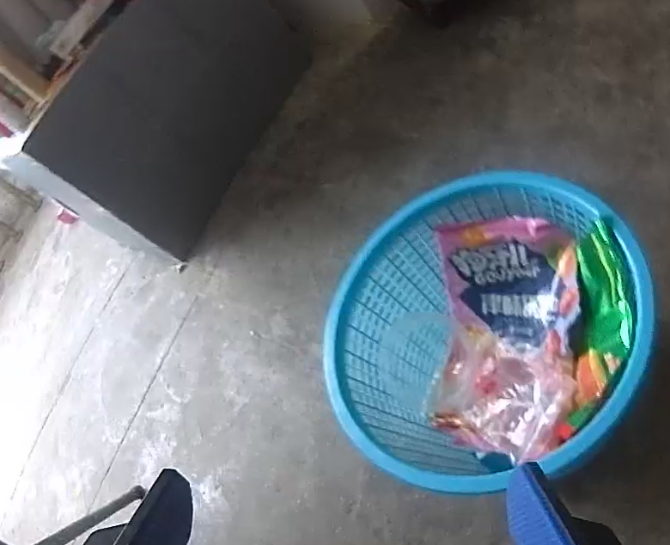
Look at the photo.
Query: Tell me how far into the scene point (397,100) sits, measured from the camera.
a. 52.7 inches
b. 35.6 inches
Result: b
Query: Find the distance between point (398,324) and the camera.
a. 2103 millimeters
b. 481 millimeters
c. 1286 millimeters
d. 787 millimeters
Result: b
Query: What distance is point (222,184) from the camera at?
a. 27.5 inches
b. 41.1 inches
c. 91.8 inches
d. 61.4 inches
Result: b
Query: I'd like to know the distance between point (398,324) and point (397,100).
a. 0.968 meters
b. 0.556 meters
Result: b
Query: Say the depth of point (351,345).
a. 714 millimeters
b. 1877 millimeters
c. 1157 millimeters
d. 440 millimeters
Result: d
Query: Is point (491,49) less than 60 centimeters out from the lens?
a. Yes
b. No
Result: b
